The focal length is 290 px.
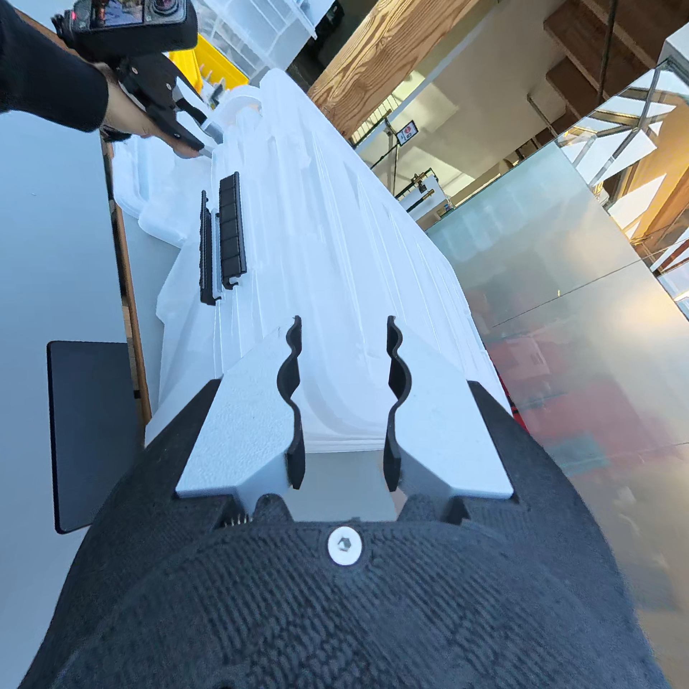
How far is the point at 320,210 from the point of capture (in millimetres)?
236

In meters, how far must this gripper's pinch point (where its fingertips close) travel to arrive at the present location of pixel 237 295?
0.131

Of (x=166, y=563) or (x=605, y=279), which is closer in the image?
(x=166, y=563)

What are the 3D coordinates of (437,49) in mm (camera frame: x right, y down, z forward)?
(1463, -4618, 4523)

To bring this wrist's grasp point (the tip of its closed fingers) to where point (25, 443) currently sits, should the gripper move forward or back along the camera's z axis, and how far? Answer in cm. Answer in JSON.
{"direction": "forward", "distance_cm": 19.7}

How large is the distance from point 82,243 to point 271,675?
67.1 centimetres

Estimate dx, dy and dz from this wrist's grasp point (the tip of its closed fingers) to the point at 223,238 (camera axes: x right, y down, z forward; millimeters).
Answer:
(-111, -82, 111)

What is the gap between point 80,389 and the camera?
411 mm

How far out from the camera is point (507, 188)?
6.754 feet

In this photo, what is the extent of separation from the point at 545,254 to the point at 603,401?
37.64 inches

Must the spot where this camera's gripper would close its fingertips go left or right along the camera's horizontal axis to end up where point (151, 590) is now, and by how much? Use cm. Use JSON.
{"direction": "left", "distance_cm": 3.0}

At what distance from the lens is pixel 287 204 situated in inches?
9.20

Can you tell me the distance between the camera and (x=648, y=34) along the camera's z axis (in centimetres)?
276.3

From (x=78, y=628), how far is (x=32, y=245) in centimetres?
62.1

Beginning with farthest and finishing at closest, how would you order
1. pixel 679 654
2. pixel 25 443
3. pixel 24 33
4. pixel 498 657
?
pixel 679 654, pixel 25 443, pixel 24 33, pixel 498 657

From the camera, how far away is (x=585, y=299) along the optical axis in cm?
173.4

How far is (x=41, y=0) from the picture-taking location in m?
0.613

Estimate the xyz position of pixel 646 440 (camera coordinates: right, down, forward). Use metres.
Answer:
(1.621, 0.518, 1.554)

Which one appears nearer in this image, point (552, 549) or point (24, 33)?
point (552, 549)

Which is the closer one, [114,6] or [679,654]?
[114,6]

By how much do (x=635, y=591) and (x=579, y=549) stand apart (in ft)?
8.335

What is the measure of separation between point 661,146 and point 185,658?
262.7cm

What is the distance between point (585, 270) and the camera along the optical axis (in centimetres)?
174.8

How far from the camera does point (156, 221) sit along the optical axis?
576mm

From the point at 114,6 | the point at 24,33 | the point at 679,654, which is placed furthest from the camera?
the point at 679,654

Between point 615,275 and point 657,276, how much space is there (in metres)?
0.170

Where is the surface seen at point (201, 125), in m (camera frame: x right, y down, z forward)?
(-0.194, -0.297, 0.393)
